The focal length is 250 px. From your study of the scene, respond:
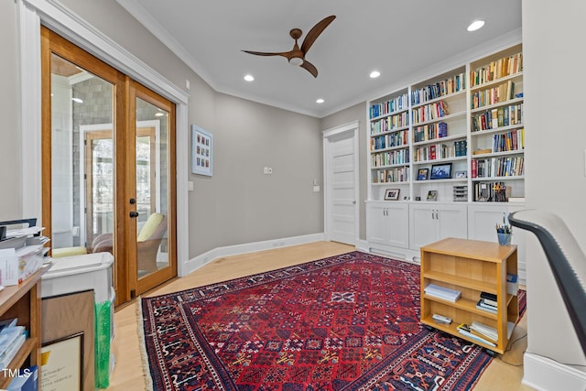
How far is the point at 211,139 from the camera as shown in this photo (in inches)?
146

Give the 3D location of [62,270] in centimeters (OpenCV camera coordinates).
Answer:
(-119, 39, 128)

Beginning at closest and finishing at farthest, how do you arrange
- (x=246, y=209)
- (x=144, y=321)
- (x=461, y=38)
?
(x=144, y=321) → (x=461, y=38) → (x=246, y=209)

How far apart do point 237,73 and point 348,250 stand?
3374mm

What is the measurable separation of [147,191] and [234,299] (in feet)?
4.90

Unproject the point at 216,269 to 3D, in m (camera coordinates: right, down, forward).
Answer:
(-1.04, 1.01, 3.35)

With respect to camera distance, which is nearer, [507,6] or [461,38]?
[507,6]

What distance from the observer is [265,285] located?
9.05 feet

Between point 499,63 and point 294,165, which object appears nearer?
point 499,63

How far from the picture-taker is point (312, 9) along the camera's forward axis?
2.37 meters

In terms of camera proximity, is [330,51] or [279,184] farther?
[279,184]

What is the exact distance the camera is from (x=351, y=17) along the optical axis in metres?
2.50

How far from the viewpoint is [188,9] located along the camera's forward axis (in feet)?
7.76

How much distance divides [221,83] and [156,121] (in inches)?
58.0

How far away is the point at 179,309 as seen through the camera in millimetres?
2188

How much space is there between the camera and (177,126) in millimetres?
3135

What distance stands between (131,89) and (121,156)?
0.67m

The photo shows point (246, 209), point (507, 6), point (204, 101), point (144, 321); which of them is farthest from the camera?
point (246, 209)

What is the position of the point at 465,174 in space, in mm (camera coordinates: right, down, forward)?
(2310, -282, 3305)

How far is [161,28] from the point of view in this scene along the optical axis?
103 inches

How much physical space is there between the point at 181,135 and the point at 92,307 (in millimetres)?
2309

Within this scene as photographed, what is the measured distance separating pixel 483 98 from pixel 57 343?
14.5 feet

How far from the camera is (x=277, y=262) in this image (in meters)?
3.67
